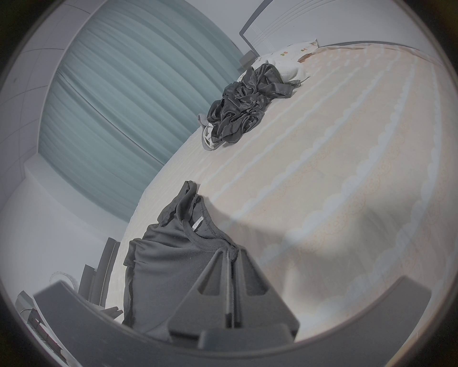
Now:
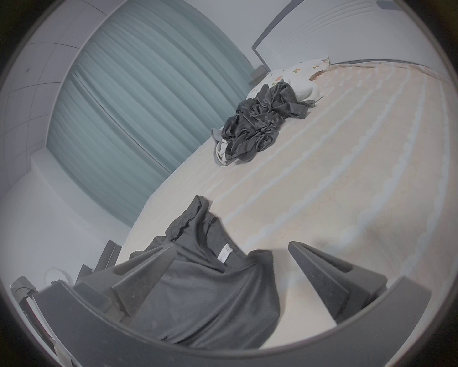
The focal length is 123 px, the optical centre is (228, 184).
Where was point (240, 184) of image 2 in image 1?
[226, 165]
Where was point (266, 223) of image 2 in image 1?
[249, 198]
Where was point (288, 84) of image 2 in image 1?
[272, 66]
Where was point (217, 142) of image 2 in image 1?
[204, 127]
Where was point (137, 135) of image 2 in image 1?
[127, 130]
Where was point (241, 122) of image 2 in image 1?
[226, 105]
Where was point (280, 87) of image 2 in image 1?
[265, 69]
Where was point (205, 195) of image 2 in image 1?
[193, 179]
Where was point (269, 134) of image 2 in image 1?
[255, 115]
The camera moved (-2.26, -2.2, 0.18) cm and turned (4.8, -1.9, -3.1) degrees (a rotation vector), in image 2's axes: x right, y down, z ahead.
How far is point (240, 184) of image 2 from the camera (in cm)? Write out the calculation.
Match in image 1: (226, 165)
Lens distortion: small
Without the rotation = (226, 165) rotated by (-4.8, 1.9, 3.1) degrees = (231, 175)
Disparity in x = 231 - 240 = -9 px, too small to triangulate
Depth ≈ 30.0 cm
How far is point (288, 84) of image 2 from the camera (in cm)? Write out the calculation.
Match in image 1: (272, 66)
Lens distortion: too large to triangulate
Depth ≈ 30.5 cm
